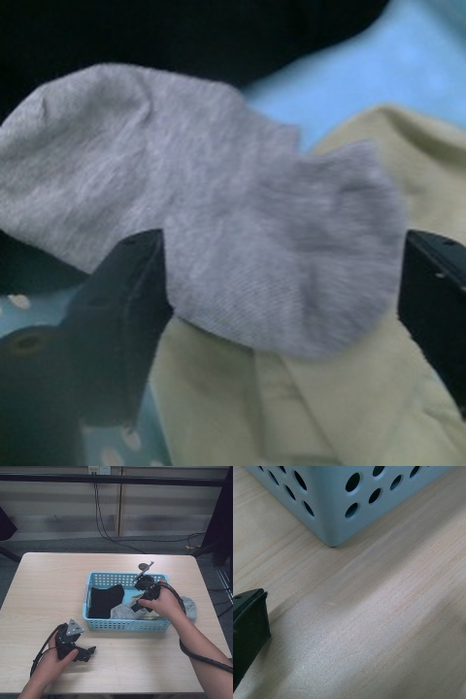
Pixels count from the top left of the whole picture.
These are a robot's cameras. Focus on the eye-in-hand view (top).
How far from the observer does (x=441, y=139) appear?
14.6 cm

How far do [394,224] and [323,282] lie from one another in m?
0.029

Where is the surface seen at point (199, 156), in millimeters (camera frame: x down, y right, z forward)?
(-27, -12, 152)

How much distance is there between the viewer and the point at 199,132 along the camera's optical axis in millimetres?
153

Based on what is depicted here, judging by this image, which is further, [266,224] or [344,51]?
[344,51]

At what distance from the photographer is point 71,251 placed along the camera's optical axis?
0.147 metres

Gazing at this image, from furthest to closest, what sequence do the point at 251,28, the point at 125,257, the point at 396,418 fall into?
the point at 251,28, the point at 396,418, the point at 125,257

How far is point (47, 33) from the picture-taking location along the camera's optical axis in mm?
164

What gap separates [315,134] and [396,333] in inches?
3.11

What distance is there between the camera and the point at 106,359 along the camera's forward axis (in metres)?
0.068

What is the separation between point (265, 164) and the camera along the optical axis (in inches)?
5.87

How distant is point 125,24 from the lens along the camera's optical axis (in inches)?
6.33

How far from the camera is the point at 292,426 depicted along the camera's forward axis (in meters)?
0.137

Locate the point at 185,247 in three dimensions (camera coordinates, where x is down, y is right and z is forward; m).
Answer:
(0.005, -0.017, 0.151)

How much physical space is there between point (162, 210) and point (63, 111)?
0.153 ft

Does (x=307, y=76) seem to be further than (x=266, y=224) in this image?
Yes

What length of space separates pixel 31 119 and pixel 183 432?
113mm
